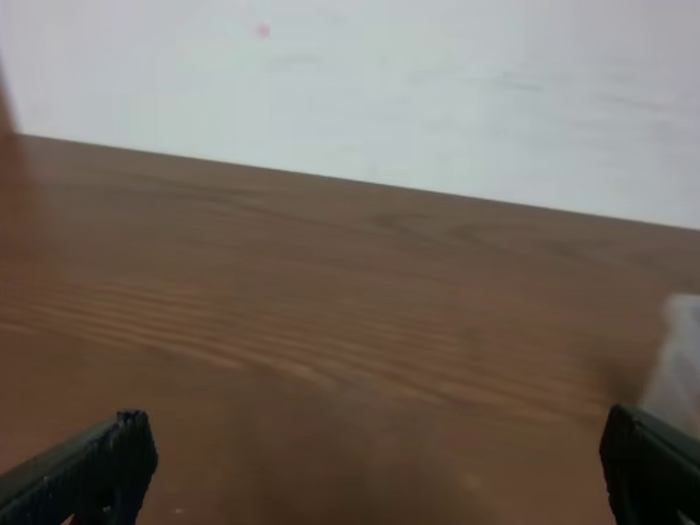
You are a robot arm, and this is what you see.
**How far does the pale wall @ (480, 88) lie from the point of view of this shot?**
527 millimetres

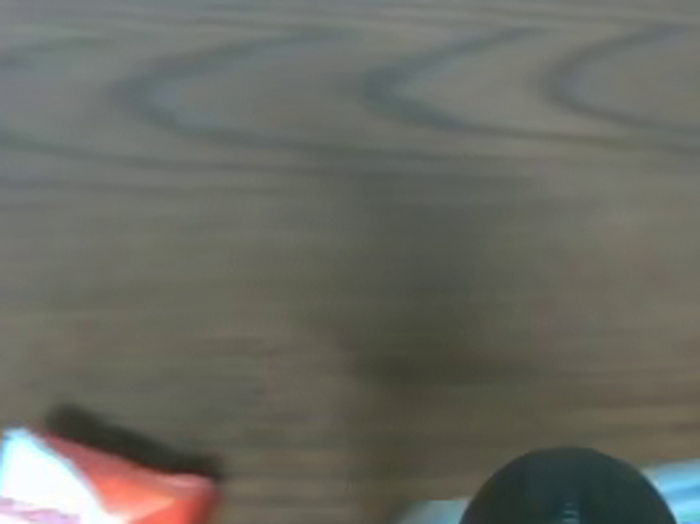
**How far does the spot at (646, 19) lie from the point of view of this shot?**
447 millimetres

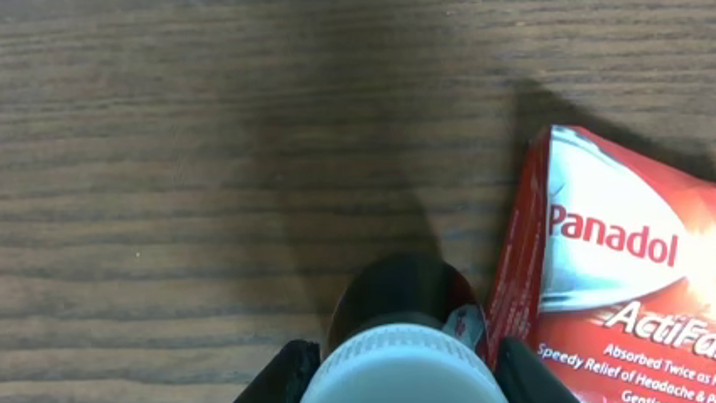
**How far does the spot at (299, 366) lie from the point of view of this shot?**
85 millimetres

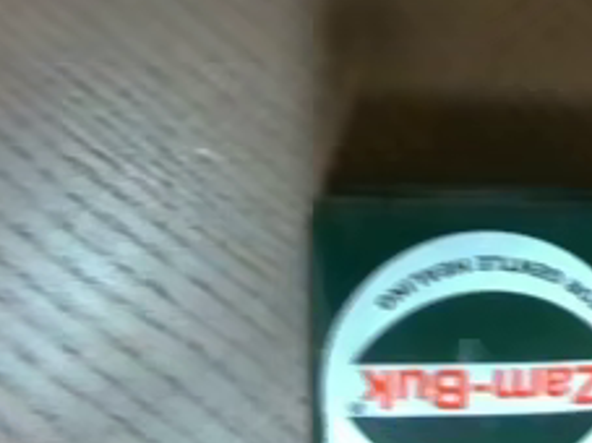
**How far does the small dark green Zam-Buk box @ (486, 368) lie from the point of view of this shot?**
141 millimetres

